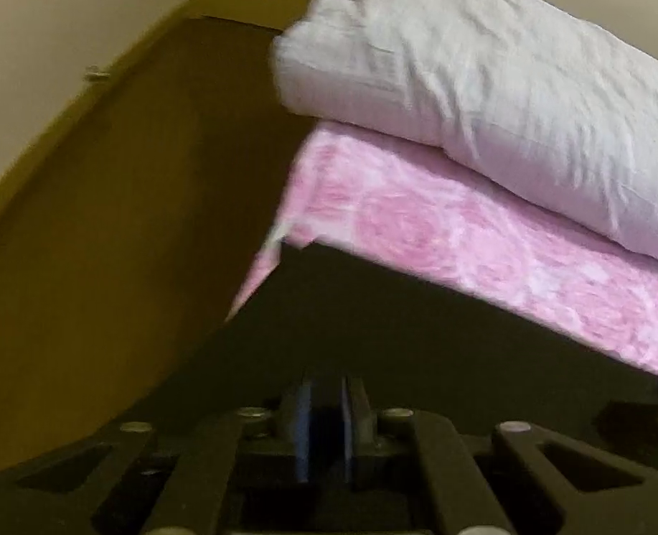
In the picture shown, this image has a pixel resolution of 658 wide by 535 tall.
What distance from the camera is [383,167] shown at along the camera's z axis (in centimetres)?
62.1

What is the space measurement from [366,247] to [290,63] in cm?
26.7

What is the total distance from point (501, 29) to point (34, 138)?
1.200 m

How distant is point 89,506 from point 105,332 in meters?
1.093

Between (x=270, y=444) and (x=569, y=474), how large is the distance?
0.175 feet

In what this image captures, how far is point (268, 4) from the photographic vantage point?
75.66 inches

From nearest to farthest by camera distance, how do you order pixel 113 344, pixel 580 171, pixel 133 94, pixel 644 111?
pixel 580 171 < pixel 644 111 < pixel 113 344 < pixel 133 94

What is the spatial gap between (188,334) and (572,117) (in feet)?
2.788

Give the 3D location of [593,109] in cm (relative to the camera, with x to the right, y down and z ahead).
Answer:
(34.5, -20.4, 61.4)

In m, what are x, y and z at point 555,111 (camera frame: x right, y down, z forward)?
(0.273, -0.186, 0.584)

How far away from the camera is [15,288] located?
1.073 m

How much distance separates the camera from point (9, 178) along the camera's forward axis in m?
1.197

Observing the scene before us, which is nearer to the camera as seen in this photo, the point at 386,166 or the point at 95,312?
the point at 386,166

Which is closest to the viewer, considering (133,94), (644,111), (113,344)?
(644,111)

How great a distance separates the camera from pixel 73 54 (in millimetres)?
1312

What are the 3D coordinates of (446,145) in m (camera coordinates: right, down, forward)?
(0.140, -0.144, 0.611)

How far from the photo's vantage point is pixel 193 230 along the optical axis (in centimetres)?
128.2

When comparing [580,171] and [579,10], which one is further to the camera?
[579,10]

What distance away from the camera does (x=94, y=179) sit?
1.332 meters

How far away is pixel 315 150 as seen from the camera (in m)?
0.616

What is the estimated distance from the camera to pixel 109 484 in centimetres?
7.1

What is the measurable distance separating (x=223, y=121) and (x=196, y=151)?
168mm
